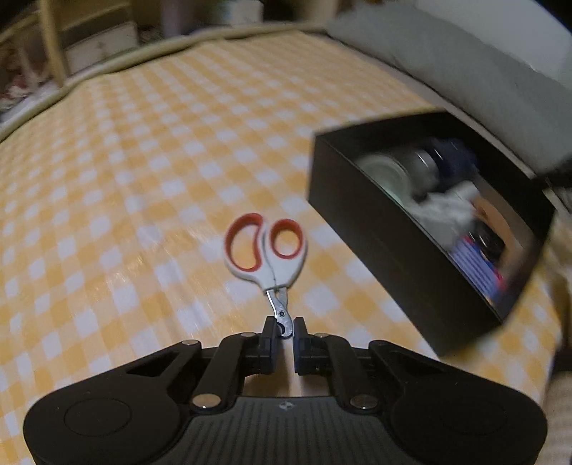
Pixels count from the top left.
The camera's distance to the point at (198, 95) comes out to 30.0 cm.
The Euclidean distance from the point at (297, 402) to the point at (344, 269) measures 14.2 cm.
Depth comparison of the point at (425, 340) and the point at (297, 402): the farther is the point at (425, 340).
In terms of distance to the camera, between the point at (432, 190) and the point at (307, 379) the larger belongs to the point at (432, 190).
